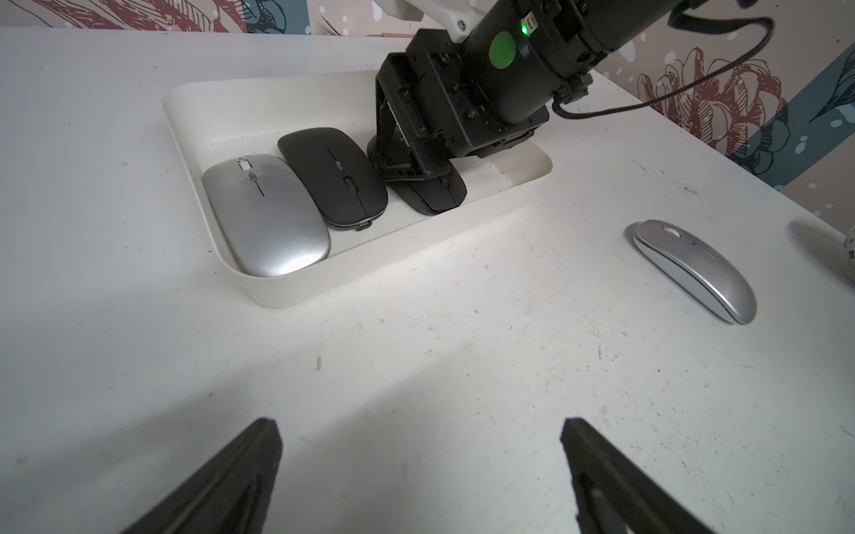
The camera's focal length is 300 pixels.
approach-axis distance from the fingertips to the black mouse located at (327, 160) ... 0.177 metres
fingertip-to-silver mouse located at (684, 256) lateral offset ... 0.235 metres to the right
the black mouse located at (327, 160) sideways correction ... 0.073 metres to the left
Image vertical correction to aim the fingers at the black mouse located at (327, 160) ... up
